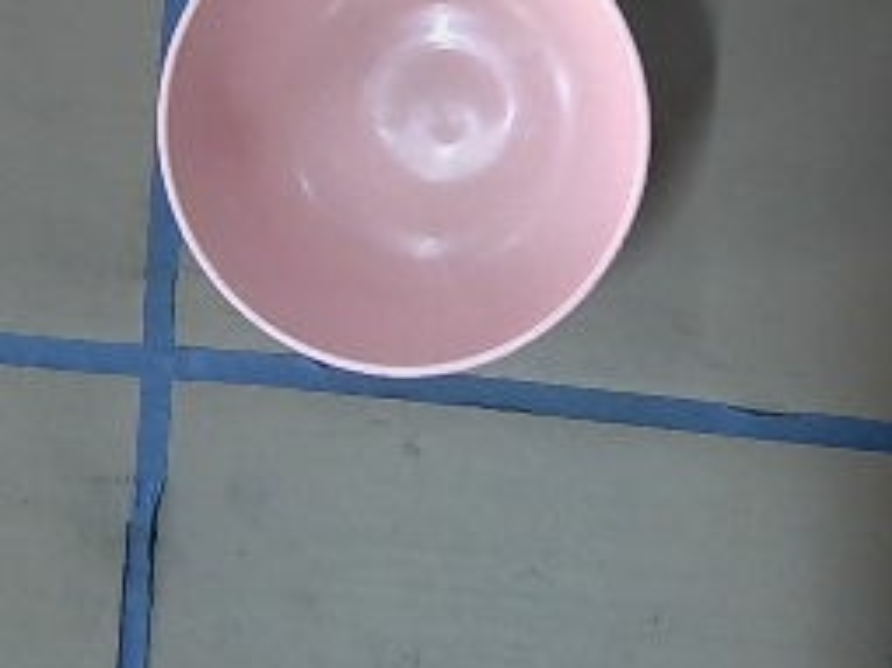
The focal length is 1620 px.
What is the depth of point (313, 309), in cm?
45.0
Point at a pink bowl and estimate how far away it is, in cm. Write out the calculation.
Location: (404, 96)
Opposite edges: (159, 125), (648, 125)
Size in pixels = 648 - 159 = 489 px
Real size ≈ 13.4 cm
Distance = focal length × real size / size in pixels = 1620 × 13.4 / 489 = 44.4 cm
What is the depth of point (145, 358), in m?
0.499
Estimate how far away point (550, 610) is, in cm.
49.5
